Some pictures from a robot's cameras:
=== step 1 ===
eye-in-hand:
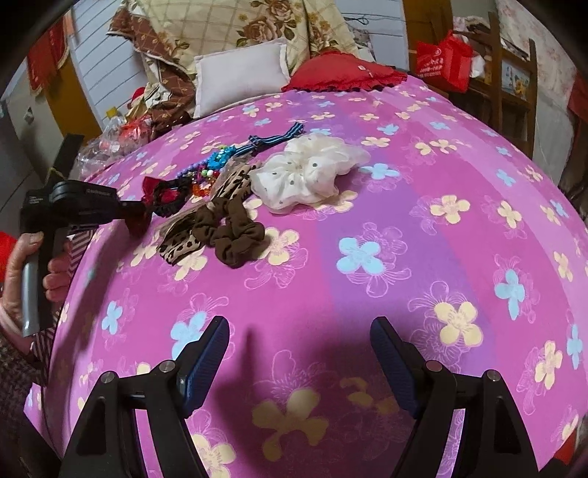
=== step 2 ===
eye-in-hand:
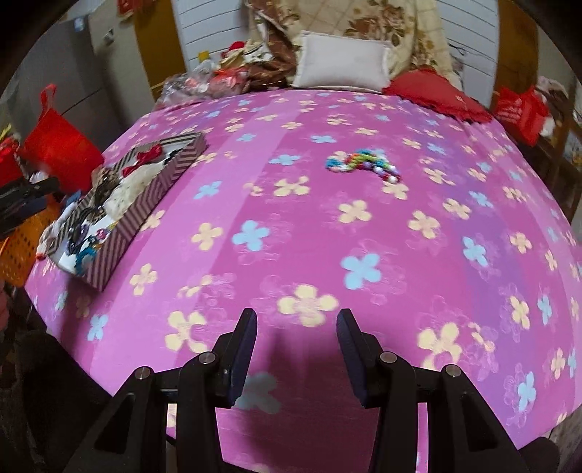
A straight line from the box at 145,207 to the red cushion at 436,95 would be 0.860 m long.
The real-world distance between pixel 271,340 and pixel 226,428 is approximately 0.082 m.
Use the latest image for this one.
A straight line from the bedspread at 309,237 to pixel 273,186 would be 0.098 m long.
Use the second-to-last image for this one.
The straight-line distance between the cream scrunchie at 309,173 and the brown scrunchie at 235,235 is 0.083 m.
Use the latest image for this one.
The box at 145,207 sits 0.263 m from the camera.
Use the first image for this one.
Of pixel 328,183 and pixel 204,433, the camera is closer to pixel 204,433.
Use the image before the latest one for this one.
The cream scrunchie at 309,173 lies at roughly 0.187 m from the camera.
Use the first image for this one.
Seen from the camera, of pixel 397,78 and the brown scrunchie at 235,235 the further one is pixel 397,78.
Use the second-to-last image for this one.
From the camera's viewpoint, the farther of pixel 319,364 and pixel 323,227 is pixel 323,227.
